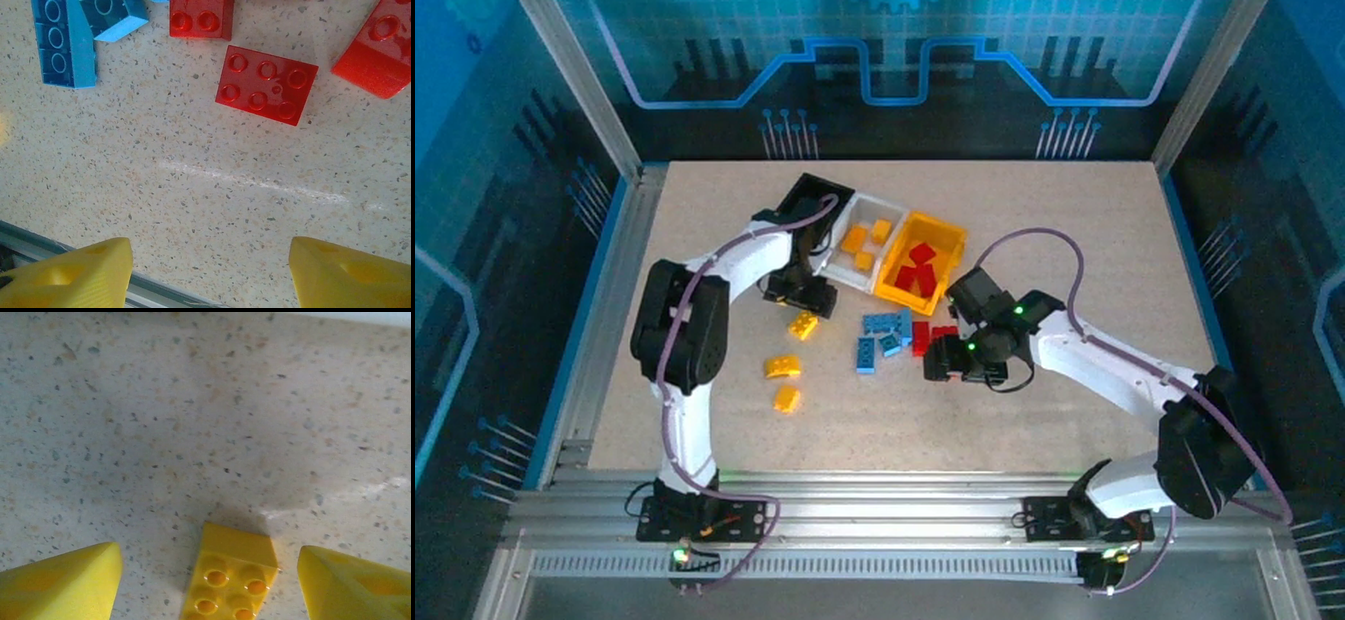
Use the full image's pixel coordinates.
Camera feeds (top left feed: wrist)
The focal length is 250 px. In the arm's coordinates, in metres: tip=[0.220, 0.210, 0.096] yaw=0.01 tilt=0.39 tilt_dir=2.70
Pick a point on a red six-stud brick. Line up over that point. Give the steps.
Red six-stud brick: at (266, 85)
Spot straight below the gripper: (253, 172)
Offset right in the picture ≈ 0.009 m
Offset up in the picture ≈ 0.058 m
Picture right, in the arm's axes = (cos(yaw), sin(yaw)) = (cos(0.01), sin(0.01)) = (1.000, 0.010)
Picture up, in the arm's axes = (-sin(yaw), cos(yaw)) = (-0.010, 1.000)
Move = offset right × picture right + offset up × picture up = 0.009 × (1.000, 0.010) + 0.058 × (-0.010, 1.000) = (0.008, 0.058) m
New position = tip + move = (0.220, 0.210) + (0.008, 0.058) = (0.228, 0.268) m
Distance to move = √(0.008² + 0.058²) = 0.059 m
Lined up already (within 0.02 m)? 0.059 ≥ 0.02, so no
